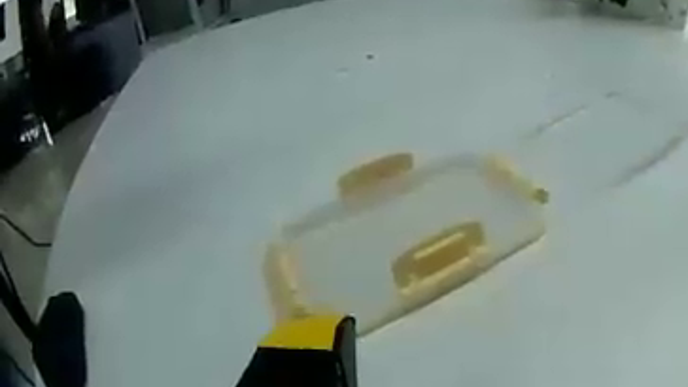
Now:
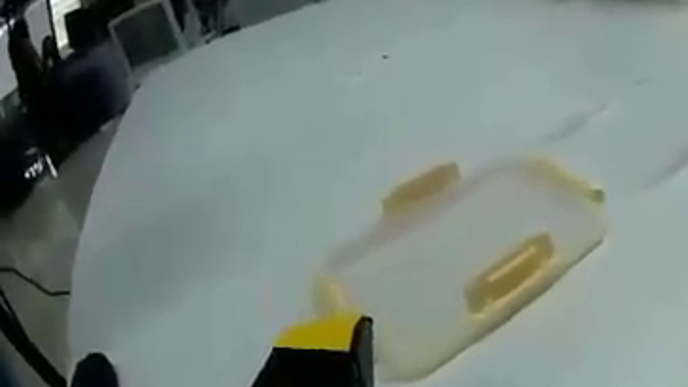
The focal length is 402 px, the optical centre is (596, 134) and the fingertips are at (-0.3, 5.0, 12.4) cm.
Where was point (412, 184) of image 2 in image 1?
[366, 168]
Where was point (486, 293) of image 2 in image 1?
[411, 270]
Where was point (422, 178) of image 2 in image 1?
[375, 164]
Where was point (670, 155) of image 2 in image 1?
[626, 165]
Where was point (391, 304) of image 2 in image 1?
[327, 272]
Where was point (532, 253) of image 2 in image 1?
[458, 238]
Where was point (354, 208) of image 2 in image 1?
[317, 190]
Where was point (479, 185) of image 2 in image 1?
[432, 177]
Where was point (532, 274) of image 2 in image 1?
[460, 258]
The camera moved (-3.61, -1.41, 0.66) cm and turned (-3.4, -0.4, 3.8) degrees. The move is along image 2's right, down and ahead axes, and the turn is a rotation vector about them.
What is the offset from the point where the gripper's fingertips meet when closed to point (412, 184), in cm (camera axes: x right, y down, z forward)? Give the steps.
Match in image 1: (366, 168)
Lens distortion: too large to triangulate
Depth by eye ≈ 24.1 cm
Right of the camera ≈ -12.0 cm
Down from the camera ≈ 3.2 cm
From the fingertips = (right, down, depth) − fingertips = (-12.0, 3.2, 24.1) − (-0.3, 5.0, 12.4) = (-11.7, -1.8, 11.7) cm
Between the fingers? no
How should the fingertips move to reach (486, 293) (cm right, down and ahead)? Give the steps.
Match in image 1: (411, 270)
Lens distortion: too large to triangulate
Depth by eye ≈ 18.9 cm
Right of the camera ≈ -5.6 cm
Down from the camera ≈ 8.1 cm
From the fingertips = (right, down, depth) − fingertips = (-5.6, 8.1, 18.9) − (-0.3, 5.0, 12.4) = (-5.3, 3.1, 6.5) cm
Between the fingers? no
